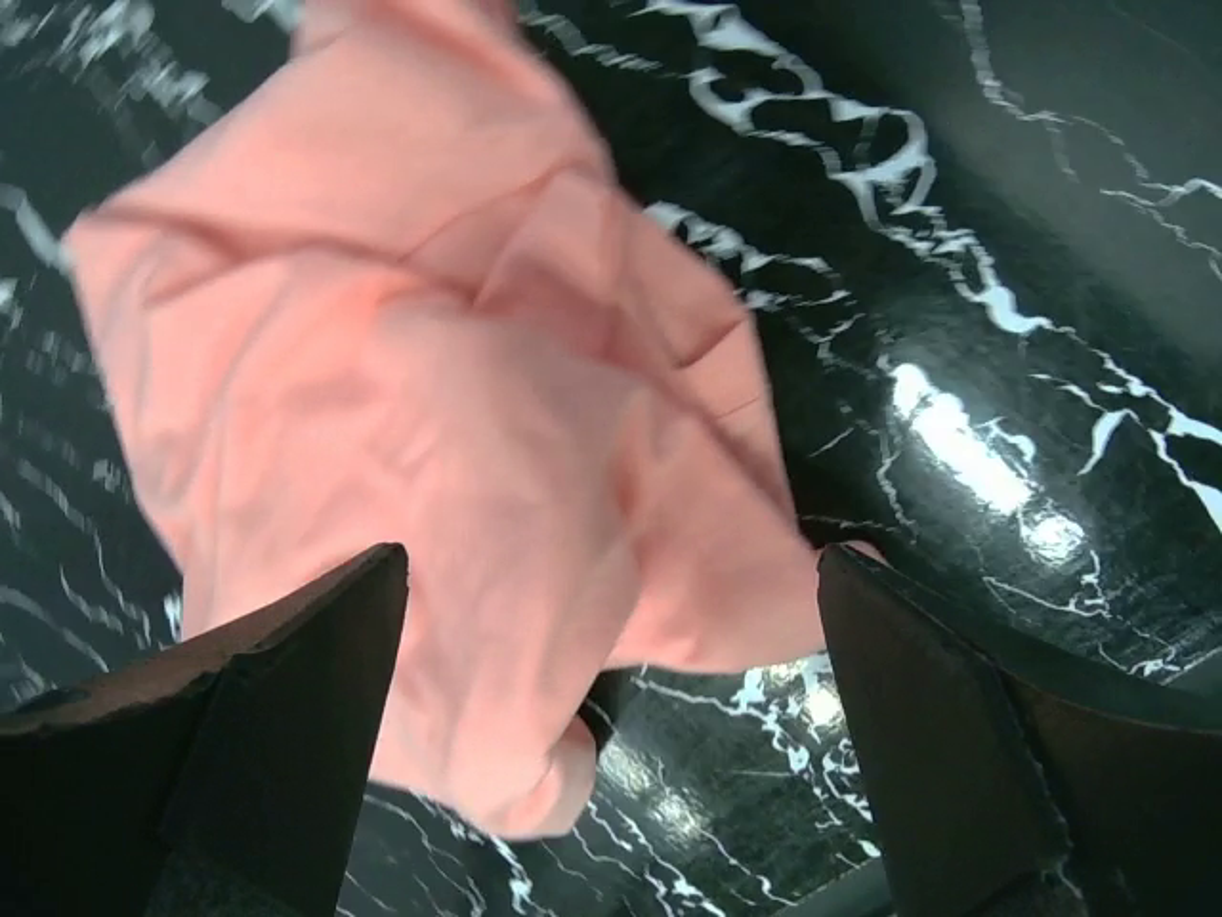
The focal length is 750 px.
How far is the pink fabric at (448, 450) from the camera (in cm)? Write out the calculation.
Physical span ≈ 22.9 cm
Edges: (199, 138), (620, 665)
Apparent span = √((620 − 199)² + (665 − 138)²) = 675 px
Distance from the camera = focal length × physical span / apparent span = 750 × 22.9 / 675 = 25.4 cm
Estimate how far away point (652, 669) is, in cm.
29.7
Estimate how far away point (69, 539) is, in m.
0.353
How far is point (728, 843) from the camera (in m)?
0.314
